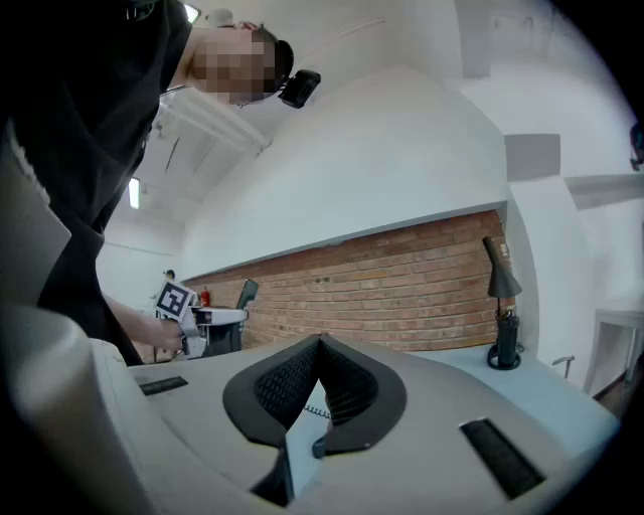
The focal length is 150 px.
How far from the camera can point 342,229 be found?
2.743 ft

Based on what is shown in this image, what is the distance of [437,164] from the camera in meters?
0.597

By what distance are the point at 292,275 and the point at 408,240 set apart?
2.769 feet

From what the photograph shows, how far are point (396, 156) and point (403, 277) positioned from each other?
0.677 m

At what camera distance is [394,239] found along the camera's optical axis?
2.650ft

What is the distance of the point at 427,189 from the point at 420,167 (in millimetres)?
138

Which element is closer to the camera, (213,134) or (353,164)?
(353,164)

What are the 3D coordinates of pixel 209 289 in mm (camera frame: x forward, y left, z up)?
(2039, 1768, -518)

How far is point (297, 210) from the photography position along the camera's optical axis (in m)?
1.039

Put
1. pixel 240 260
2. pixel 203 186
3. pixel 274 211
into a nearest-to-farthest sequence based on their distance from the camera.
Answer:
1. pixel 274 211
2. pixel 240 260
3. pixel 203 186

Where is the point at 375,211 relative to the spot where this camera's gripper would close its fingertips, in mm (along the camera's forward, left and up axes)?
(643, -284, 285)

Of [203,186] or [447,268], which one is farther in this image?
[203,186]

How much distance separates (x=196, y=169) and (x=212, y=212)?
0.780 metres

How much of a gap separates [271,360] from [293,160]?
4.658 feet

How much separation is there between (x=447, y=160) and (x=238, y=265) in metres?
1.811

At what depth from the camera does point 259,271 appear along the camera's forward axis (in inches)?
55.12

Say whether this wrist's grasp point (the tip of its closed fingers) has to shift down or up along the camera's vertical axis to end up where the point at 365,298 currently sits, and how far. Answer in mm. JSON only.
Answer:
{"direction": "down", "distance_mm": 192}

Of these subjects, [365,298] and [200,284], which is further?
[200,284]

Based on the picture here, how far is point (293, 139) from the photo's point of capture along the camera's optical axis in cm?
123.2

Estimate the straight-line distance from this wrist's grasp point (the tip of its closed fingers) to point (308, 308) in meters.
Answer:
1.000

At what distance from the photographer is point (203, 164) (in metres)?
1.734

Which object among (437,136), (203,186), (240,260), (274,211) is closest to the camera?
(437,136)

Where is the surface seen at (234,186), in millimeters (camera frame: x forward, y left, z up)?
(1689, 1121, 892)

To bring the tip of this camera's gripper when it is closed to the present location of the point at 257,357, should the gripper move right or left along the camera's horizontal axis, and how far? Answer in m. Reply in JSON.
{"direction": "left", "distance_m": 0.030}

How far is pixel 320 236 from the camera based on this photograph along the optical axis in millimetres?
907

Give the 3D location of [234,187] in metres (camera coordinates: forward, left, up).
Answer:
(1.684, 1.116, 0.876)

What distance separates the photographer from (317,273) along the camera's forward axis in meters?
1.047
